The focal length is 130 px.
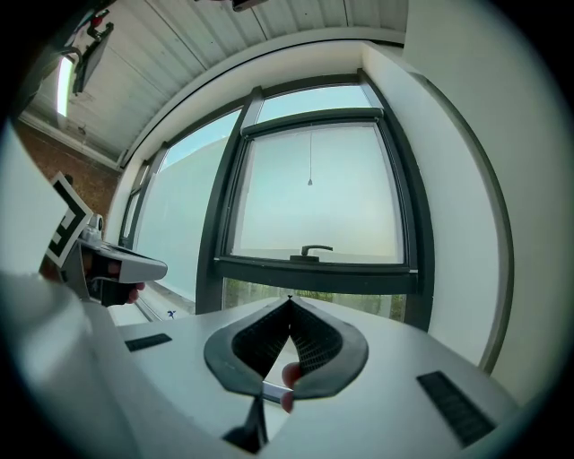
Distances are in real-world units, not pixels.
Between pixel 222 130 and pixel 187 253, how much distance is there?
110.4cm

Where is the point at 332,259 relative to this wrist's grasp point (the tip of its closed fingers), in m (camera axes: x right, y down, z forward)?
(0.180, 0.068, 0.420)

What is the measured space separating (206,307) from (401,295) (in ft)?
2.850

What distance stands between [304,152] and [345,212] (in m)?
0.418

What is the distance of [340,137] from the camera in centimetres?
66.2

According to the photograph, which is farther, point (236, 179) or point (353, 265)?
point (236, 179)

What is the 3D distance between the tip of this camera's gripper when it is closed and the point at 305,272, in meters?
0.402

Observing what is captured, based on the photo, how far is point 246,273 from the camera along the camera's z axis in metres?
0.558

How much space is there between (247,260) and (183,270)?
58.4 centimetres

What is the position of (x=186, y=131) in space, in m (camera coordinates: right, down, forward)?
(-1.361, -1.306, 1.301)

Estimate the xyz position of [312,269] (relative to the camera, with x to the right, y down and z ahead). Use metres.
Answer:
(0.084, 0.146, 0.481)

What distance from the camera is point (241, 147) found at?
29.12 inches

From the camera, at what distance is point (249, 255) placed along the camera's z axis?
64.4 centimetres

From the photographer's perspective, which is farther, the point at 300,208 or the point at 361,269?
the point at 300,208

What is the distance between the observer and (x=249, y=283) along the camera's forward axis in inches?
24.90

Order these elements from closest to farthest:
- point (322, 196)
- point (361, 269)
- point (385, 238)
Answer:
1. point (361, 269)
2. point (385, 238)
3. point (322, 196)

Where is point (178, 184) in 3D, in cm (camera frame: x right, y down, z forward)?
(-105.1, -42.8, 102.8)

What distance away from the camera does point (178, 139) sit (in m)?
1.357

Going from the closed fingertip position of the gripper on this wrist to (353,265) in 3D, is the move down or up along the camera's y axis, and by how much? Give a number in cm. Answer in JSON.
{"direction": "down", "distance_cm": 7.7}

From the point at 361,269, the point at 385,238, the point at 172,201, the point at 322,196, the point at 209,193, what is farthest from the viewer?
the point at 172,201

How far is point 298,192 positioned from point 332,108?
54.4cm

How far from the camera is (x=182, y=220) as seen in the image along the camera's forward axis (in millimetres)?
867

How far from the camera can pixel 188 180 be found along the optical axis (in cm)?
96.7

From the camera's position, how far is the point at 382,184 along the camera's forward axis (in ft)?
1.774

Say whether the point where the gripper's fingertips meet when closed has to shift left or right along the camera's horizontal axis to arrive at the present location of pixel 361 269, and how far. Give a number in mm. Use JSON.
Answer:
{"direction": "right", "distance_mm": 259}

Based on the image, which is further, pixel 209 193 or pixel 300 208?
pixel 209 193

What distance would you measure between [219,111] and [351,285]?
198.4 cm
